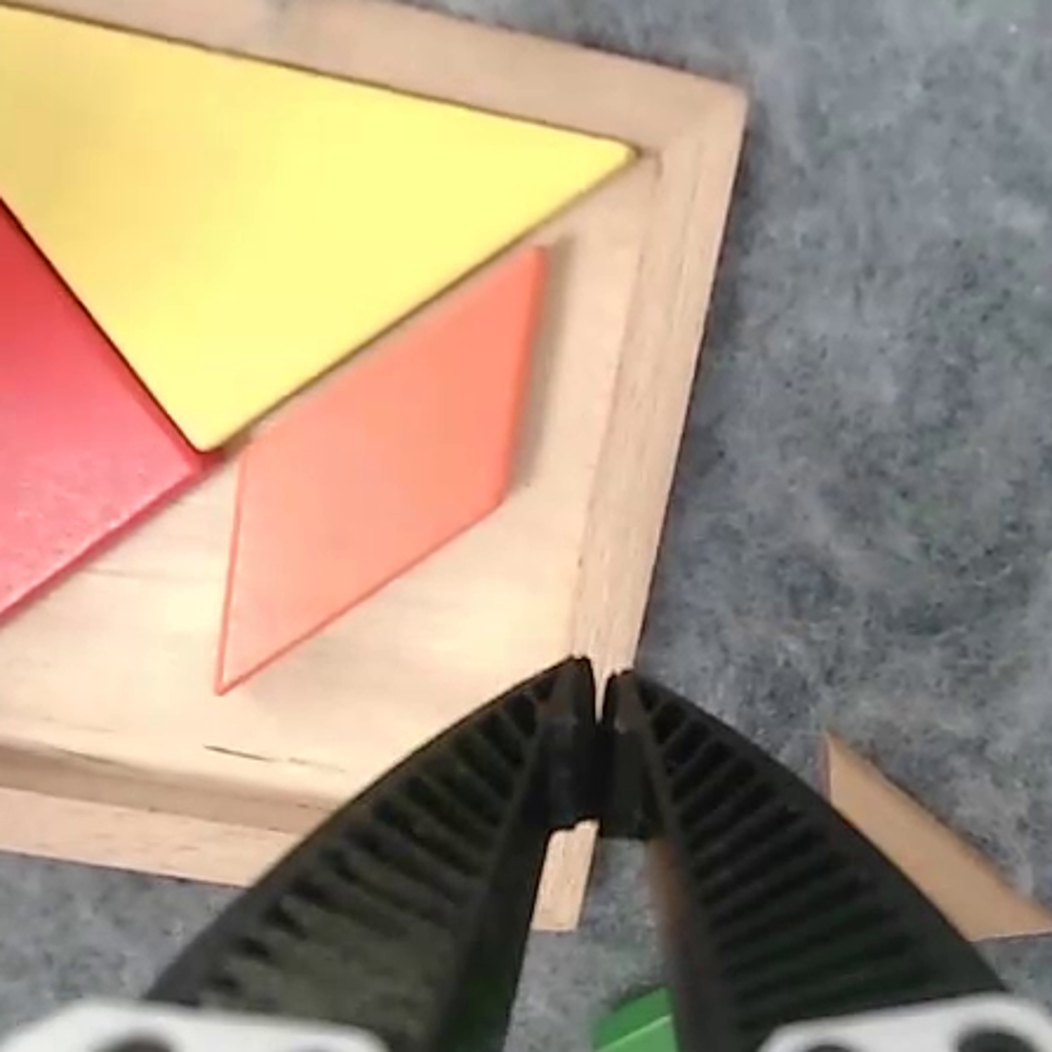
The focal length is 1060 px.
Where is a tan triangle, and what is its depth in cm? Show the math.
Pixel: (940, 855)
Edge pixels: (822, 762), (1020, 935)
Size in pixels = √((1020 - 822)² + (935 - 762)²) = 263 px
Physical size ≈ 4.1 cm
Depth = focal length × physical size / size in pixels = 1060 × 4.1 / 263 = 16.5 cm
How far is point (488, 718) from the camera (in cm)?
11.7
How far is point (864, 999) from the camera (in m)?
0.083
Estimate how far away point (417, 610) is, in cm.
15.7
